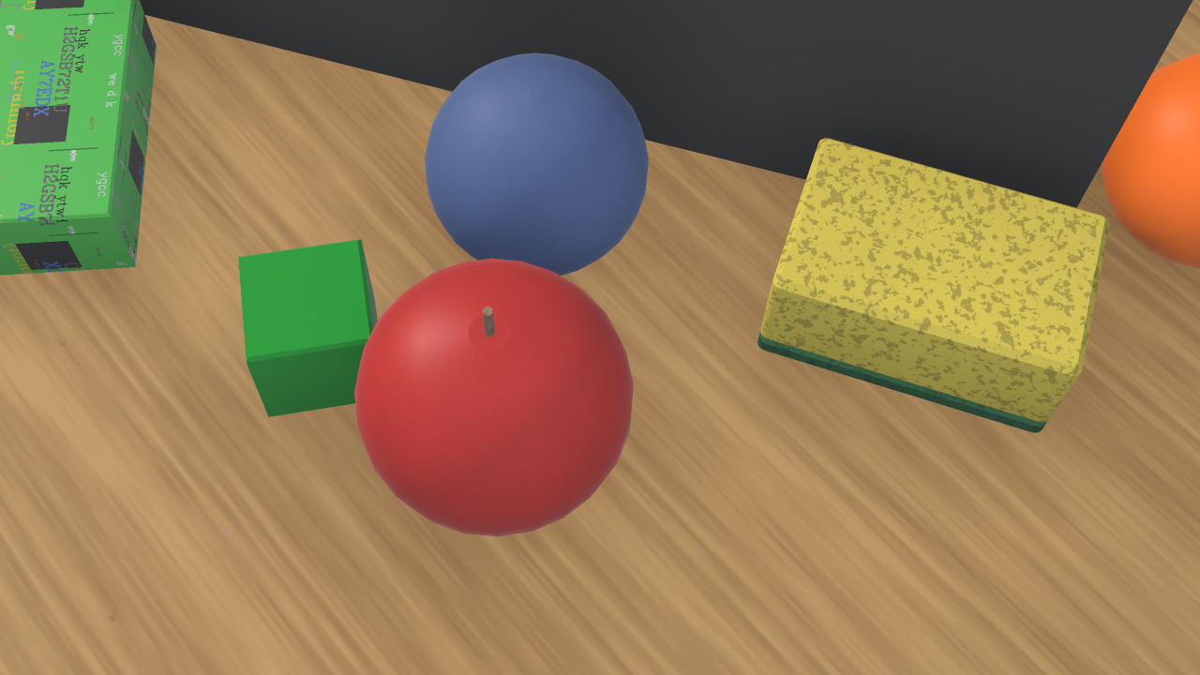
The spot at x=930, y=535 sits 15.3 inches from the camera.
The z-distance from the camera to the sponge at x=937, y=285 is 15.2 inches.
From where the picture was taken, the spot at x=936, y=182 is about 15.9 inches away.
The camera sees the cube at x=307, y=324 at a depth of 14.9 inches.
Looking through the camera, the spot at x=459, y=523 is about 13.8 inches away.
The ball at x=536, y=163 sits 14.8 inches from the camera.
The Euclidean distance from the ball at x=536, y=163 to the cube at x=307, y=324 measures 3.1 inches.
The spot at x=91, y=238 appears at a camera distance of 16.2 inches.
